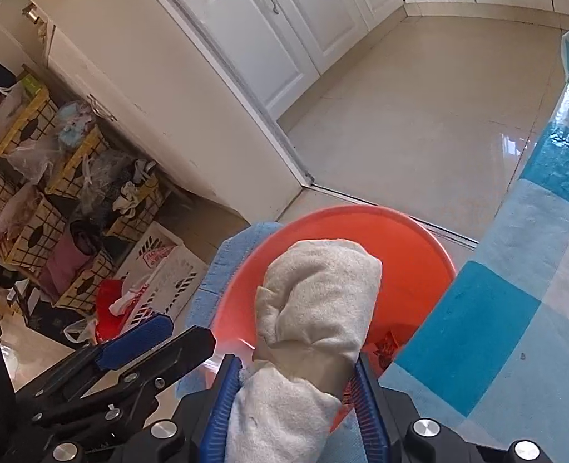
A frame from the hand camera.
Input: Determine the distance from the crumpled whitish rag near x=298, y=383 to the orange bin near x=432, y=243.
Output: 181 millimetres.
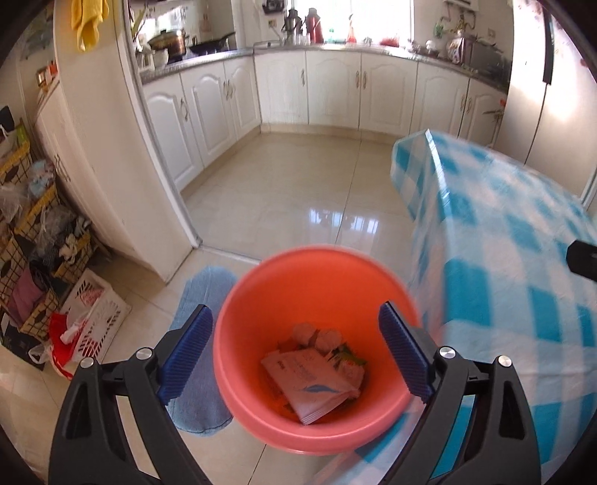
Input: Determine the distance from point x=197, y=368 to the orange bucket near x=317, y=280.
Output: 186 millimetres.
